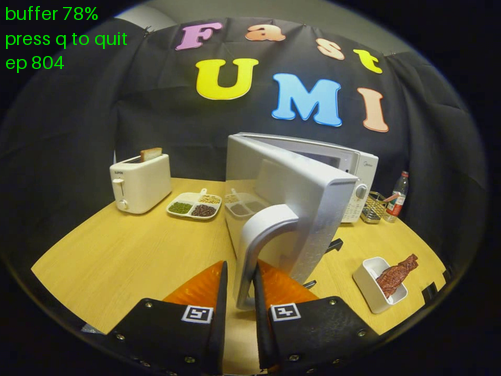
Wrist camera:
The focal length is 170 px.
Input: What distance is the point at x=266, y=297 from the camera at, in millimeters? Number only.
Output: 82
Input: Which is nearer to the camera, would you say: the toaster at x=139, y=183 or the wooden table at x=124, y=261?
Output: wooden table
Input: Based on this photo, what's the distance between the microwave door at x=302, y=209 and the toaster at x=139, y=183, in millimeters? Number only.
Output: 451
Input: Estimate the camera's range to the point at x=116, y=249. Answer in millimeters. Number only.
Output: 276
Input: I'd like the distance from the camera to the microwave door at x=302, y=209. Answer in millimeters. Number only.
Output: 115
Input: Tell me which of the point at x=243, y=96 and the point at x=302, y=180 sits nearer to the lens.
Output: point at x=302, y=180
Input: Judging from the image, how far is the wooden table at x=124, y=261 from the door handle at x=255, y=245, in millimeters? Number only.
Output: 321
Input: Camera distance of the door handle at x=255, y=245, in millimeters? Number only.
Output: 110
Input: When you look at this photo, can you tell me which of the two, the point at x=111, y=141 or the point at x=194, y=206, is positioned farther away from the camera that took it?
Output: point at x=111, y=141
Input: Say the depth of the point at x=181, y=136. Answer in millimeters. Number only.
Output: 772
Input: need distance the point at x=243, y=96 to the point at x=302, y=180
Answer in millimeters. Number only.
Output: 793
